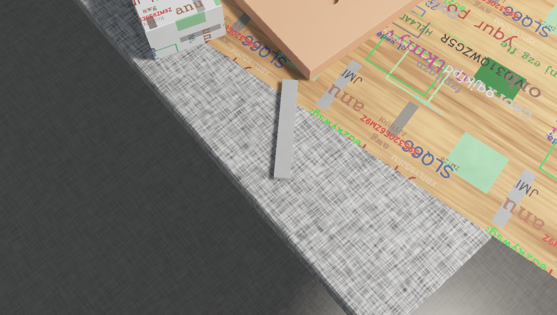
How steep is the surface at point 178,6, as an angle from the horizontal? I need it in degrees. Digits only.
0
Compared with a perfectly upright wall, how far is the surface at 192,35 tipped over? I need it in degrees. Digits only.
0
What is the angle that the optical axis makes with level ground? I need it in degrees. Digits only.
68
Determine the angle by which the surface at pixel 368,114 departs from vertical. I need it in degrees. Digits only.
90
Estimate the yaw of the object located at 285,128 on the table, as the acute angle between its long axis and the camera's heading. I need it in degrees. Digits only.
6
